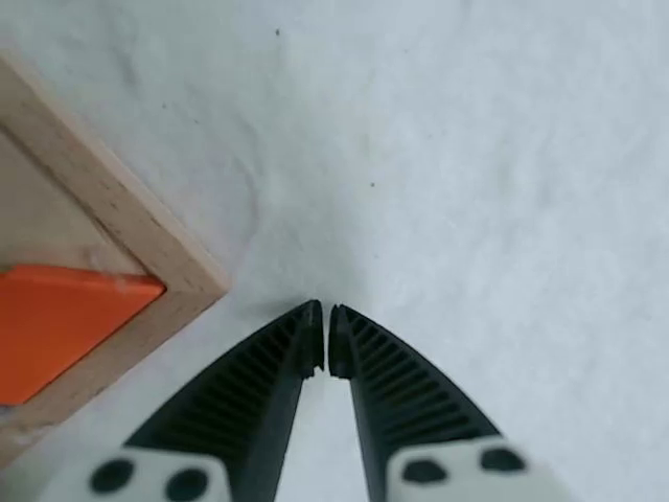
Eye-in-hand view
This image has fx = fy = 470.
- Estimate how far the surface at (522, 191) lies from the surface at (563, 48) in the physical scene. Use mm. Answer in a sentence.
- A straight line from the surface at (563, 48) to the surface at (522, 191) would be 33 mm long.
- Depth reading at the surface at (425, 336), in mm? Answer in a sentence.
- Looking through the camera, the surface at (425, 336) is about 126 mm away.
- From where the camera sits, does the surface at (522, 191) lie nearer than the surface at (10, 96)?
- nope
